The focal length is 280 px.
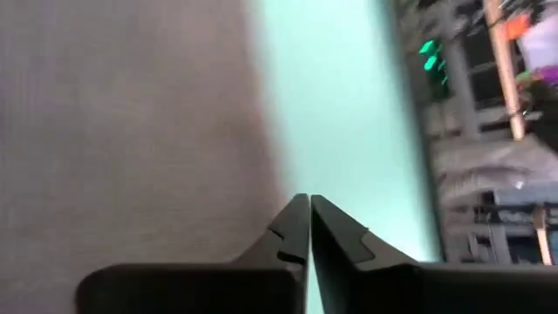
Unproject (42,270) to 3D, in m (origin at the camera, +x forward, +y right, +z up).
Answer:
(0.105, -0.090, -0.042)

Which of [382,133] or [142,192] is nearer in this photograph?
[142,192]

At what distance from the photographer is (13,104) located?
4.19 inches

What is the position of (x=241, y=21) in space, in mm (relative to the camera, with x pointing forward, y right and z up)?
(197, -27, 96)

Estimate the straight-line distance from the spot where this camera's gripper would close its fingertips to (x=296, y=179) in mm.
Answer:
103

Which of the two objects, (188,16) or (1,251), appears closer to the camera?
(1,251)

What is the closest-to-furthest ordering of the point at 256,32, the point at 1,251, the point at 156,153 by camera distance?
the point at 1,251 < the point at 156,153 < the point at 256,32

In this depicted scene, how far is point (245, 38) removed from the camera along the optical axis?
197 millimetres

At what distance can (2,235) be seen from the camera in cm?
10.0

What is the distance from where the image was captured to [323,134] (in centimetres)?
24.6

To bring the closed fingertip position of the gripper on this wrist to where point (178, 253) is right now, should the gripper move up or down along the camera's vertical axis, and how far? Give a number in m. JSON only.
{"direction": "down", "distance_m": 0.029}

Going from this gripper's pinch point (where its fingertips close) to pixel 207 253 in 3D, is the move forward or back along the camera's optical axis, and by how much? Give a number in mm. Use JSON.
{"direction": "forward", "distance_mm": 43}

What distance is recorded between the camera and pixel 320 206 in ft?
0.300

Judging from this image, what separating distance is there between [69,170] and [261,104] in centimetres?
11.9

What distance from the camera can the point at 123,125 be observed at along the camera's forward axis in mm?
133

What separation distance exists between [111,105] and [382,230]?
266mm

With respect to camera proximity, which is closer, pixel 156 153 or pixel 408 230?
pixel 156 153

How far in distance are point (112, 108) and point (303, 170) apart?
0.135 m

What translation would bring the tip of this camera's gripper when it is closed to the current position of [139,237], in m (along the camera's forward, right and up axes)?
(0.021, -0.076, -0.018)

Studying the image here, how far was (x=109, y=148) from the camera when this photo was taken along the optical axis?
5.01 inches

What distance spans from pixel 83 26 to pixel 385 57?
13.35 inches

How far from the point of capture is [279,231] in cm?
7.3

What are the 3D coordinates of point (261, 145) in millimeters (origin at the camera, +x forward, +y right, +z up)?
(193, -12, 9)

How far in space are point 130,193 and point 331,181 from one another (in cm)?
16.0

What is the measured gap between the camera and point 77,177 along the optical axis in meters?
0.117

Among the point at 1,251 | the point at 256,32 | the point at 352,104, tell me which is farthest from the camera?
the point at 352,104

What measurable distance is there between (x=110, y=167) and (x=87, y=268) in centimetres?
4.3
